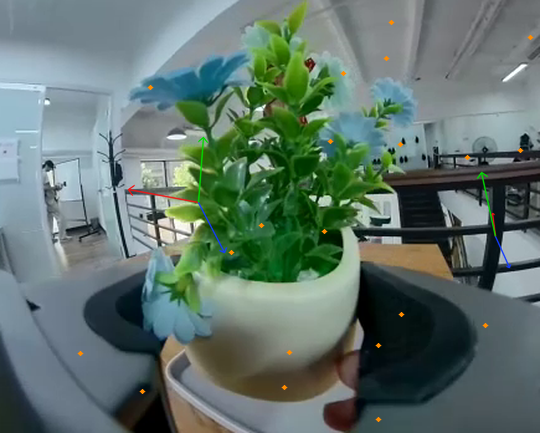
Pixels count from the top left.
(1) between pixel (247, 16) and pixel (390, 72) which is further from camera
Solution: pixel (390, 72)
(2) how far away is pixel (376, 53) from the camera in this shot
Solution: roughly 325 cm
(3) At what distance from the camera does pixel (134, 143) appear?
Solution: roughly 457 cm
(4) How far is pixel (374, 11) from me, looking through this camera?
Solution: roughly 187 cm
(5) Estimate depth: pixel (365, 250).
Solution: roughly 61 cm
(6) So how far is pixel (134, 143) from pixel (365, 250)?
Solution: roughly 627 cm
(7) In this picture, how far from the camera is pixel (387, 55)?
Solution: roughly 322 cm
